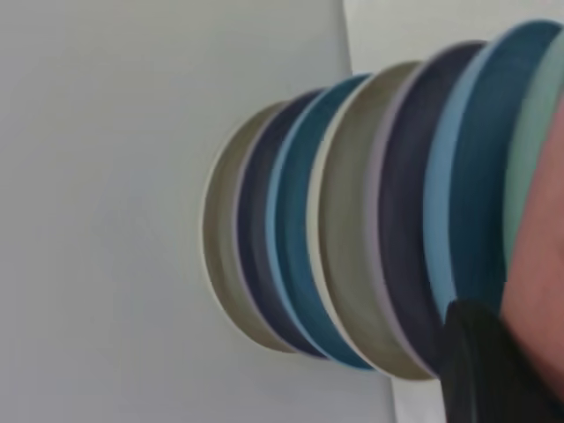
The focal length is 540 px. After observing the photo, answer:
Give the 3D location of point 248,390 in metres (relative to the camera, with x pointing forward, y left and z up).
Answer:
(0.456, 0.033, -0.146)

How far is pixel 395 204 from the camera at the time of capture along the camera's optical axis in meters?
0.261

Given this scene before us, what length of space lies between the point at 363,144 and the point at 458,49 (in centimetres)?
6.7

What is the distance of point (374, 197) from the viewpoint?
26.3 cm

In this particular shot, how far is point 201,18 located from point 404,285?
12.74 inches

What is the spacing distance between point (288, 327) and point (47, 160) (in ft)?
0.706

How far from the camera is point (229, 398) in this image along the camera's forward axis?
1.467 ft

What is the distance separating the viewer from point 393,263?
10.26 inches

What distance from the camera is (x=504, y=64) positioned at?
0.813ft

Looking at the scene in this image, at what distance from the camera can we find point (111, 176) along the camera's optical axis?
418mm

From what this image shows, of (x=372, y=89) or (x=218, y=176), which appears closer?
(x=372, y=89)

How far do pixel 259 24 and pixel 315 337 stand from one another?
0.309 m

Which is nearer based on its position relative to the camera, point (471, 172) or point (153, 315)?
point (471, 172)

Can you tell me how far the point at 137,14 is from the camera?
0.443 m

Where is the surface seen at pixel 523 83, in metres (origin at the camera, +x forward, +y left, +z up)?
(0.255, -0.110, 0.063)

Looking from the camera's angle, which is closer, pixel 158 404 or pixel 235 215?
pixel 235 215

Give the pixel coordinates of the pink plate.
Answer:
[539, 264]

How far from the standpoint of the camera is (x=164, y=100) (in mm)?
446
